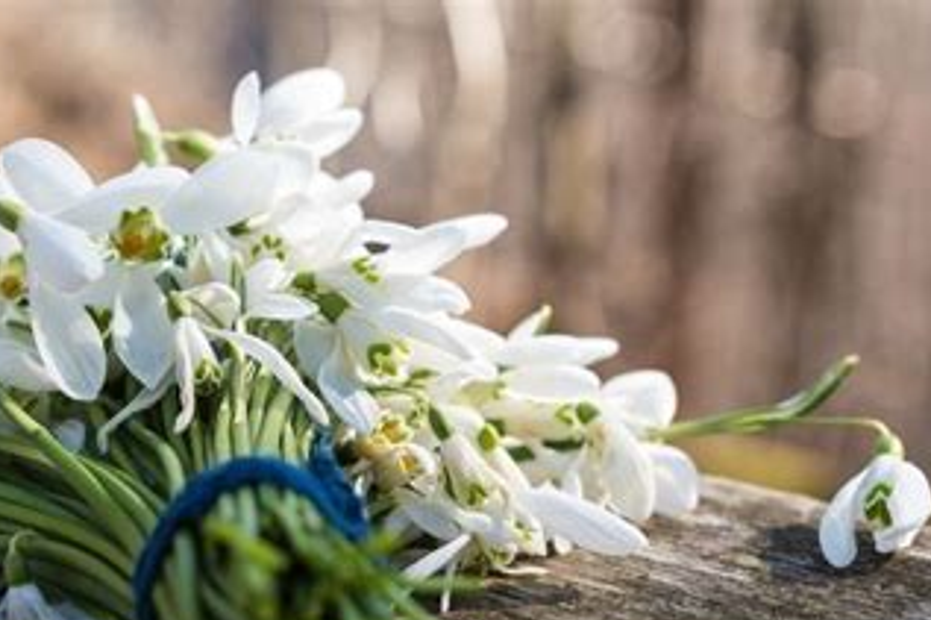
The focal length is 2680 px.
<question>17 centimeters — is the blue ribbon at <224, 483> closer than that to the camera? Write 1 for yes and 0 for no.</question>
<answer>0</answer>
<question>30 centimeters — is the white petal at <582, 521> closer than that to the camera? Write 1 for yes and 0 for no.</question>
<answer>0</answer>
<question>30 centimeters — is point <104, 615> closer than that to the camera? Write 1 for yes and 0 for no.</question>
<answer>0</answer>
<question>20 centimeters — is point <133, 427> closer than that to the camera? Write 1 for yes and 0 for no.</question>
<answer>0</answer>
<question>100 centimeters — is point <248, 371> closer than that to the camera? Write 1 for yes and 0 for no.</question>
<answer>1</answer>
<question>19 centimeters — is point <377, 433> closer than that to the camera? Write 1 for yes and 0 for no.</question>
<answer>0</answer>
